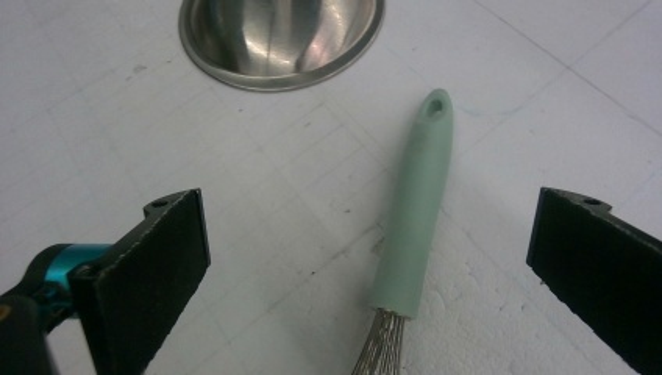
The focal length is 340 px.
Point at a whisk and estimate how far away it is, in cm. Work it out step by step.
Pixel: (427, 160)
Opposite edges: (387, 229), (431, 239)
Apparent size = sqrt((431 - 387)**2 + (239 - 229)**2) = 45 px
Real size ~ 2.1 cm
Depth = focal length * real size / apparent size = 340 * 2.1 / 45 = 15.9 cm
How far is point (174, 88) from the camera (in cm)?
22.0
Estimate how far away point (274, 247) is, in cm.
18.0
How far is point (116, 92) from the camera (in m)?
0.222
